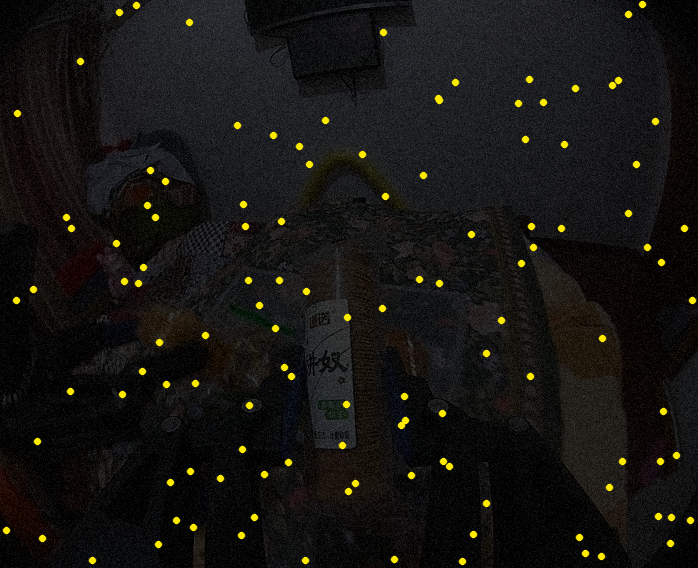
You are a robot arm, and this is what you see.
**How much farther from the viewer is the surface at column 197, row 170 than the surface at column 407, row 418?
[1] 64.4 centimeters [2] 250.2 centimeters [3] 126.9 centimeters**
3

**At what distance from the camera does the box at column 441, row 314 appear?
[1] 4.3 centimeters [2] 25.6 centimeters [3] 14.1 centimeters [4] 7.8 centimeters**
2

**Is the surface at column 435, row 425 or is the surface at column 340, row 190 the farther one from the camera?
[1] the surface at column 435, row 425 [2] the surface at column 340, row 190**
2

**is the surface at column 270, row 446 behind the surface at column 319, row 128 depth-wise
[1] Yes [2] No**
2

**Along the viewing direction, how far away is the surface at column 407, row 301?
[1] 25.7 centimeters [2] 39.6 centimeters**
1

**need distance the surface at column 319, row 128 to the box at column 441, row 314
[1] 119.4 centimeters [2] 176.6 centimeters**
1

